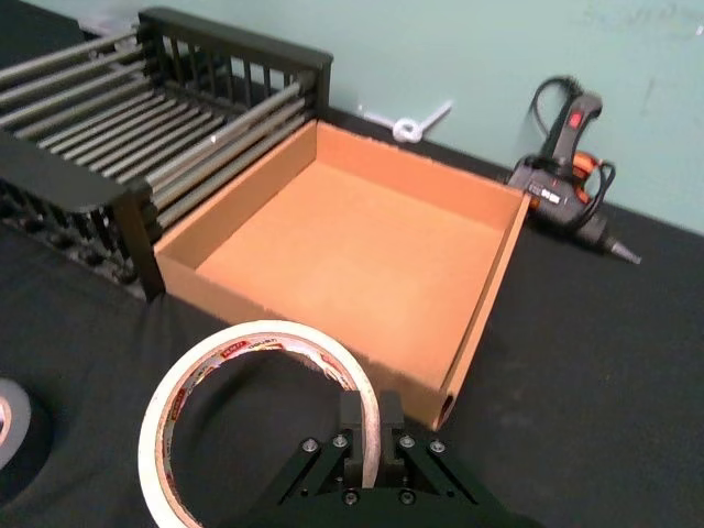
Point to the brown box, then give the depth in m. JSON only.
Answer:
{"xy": [479, 319], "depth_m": 0.250}

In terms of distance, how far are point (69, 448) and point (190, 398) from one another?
0.061 m

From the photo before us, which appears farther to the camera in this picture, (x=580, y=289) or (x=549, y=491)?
(x=580, y=289)

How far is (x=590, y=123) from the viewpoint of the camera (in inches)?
14.73

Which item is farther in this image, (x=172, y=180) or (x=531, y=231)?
(x=531, y=231)

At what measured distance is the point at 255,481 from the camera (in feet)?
0.706

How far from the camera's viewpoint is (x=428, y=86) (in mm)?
430

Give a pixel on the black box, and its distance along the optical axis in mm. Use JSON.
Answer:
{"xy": [105, 193], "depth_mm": 226}

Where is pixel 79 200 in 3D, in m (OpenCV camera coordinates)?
(-0.141, -0.036, 0.220)

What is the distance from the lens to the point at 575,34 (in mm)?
340

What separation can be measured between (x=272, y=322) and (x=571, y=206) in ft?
0.899

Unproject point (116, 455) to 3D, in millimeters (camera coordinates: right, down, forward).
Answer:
(-121, 94, 218)

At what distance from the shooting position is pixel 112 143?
391 millimetres

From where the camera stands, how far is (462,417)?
0.811 feet

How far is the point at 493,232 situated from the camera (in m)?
0.365

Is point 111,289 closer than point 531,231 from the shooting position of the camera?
Yes

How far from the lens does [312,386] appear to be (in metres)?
0.254

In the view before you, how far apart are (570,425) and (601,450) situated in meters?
0.019

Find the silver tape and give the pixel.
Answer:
[9,427]

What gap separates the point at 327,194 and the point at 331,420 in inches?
8.17
